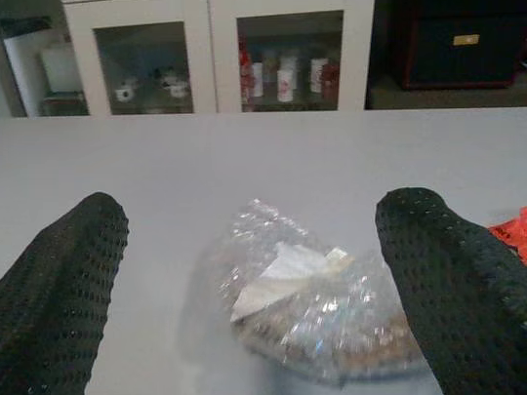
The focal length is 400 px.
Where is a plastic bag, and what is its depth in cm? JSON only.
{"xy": [315, 308], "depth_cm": 18.5}
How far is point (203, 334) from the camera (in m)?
0.226
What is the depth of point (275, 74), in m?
1.000
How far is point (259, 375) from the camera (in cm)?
20.1
